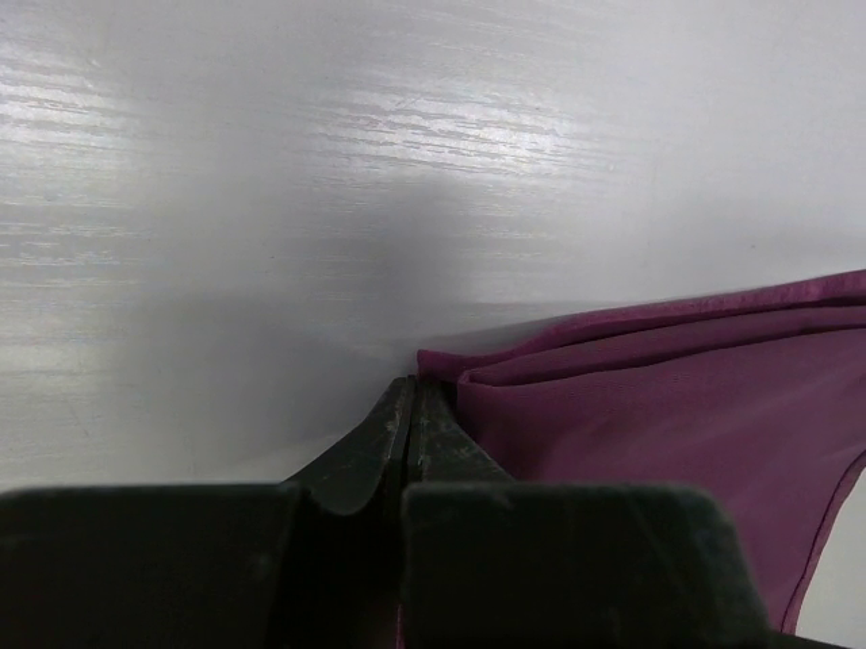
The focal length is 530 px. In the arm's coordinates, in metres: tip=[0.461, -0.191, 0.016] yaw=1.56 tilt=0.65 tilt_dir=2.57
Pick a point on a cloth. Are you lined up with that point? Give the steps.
Cloth: pixel (728, 395)
Spot straight below the gripper: (412, 385)
Error right in the picture ≈ 0.134 m
Error up in the picture ≈ -0.030 m
Picture right, in the arm's axes = (cos(yaw), sin(yaw)) = (cos(1.56), sin(1.56)) = (0.011, 1.000)
Picture up, in the arm's axes = (-sin(yaw), cos(yaw)) = (-1.000, 0.011)
Move = error right × picture right + error up × picture up = 0.134 × (0.011, 1.000) + (-0.030) × (-1.000, 0.011) = (0.031, 0.134) m
Goal = tip + move = (0.461, -0.191) + (0.031, 0.134) = (0.492, -0.057) m
Length of the move = √(0.031² + 0.134²) = 0.138 m
Lined up (within 0.02 m)? 0.138 ≥ 0.02, so no
